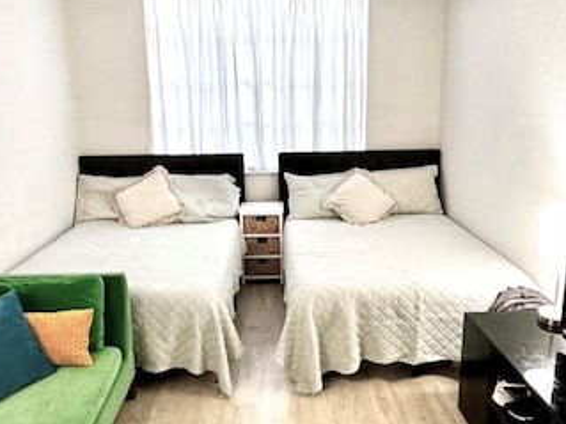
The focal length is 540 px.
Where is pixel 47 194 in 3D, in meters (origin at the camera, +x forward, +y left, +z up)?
(3.93, 1.71, 0.13)

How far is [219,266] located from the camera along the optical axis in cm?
329

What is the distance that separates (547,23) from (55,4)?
3458 mm

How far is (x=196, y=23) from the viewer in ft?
14.4

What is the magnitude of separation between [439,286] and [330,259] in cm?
69

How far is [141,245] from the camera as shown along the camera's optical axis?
144 inches

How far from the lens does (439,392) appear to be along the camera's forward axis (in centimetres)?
293

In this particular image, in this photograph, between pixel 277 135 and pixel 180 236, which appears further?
pixel 277 135

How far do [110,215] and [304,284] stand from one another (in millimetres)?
2082

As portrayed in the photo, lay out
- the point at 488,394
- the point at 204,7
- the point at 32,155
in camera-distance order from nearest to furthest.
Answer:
1. the point at 488,394
2. the point at 32,155
3. the point at 204,7

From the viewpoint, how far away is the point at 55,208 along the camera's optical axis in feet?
13.4

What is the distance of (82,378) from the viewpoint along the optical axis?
7.55 feet

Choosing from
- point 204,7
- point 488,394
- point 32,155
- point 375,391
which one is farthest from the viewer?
point 204,7

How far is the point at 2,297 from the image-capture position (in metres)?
2.42

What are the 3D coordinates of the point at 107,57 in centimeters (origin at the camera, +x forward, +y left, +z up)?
(448, 145, 128)

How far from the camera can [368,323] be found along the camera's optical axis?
296 centimetres

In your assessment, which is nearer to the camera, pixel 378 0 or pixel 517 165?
pixel 517 165

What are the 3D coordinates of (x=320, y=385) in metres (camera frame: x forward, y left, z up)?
(2.93, -0.20, -0.94)

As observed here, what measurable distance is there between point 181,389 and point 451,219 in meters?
2.49

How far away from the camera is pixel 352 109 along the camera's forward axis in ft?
15.0

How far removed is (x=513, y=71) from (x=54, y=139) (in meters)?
3.22

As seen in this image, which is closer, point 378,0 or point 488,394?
point 488,394

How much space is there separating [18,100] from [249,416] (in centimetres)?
246
